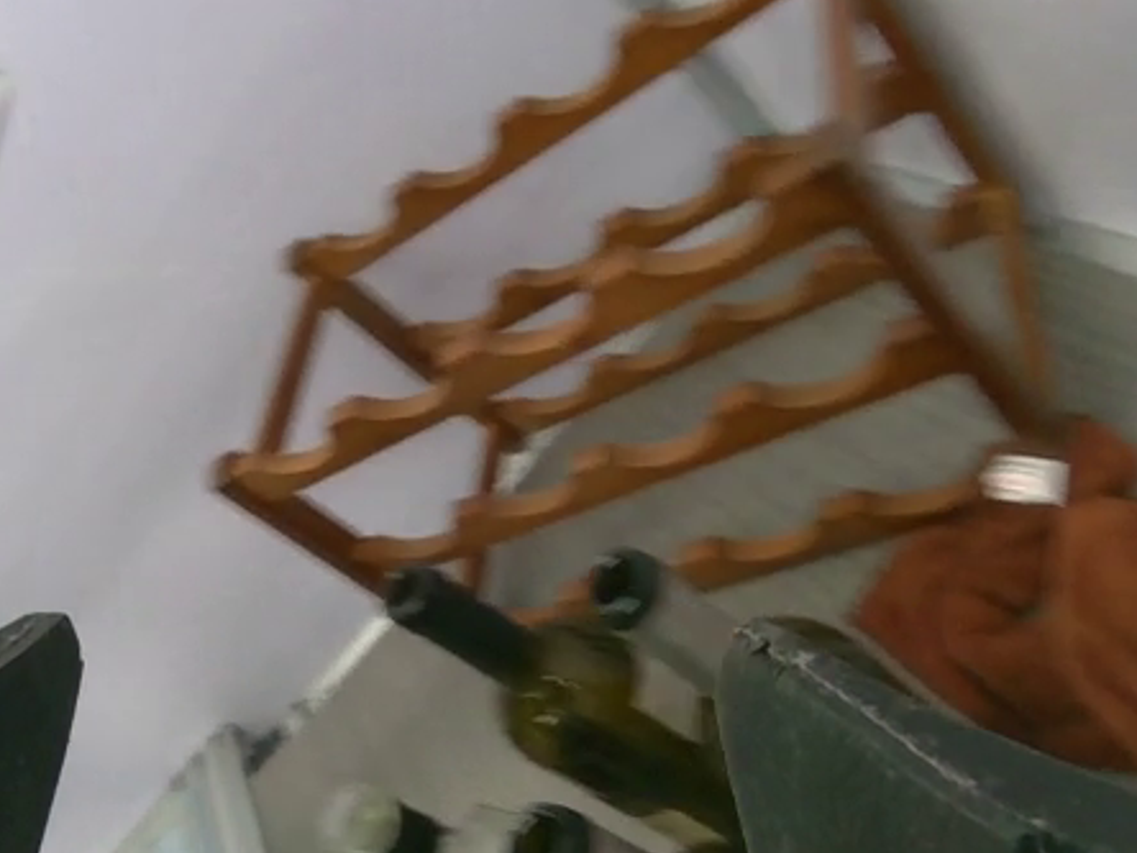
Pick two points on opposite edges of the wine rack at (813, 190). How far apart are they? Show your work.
Real size ≈ 47.8 cm
Edges: (300, 544), (974, 125)
Size in pixels = √((974 − 300)² + (544 − 125)²) = 794 px
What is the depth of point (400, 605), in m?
0.45
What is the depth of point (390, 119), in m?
0.85
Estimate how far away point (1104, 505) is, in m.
0.53
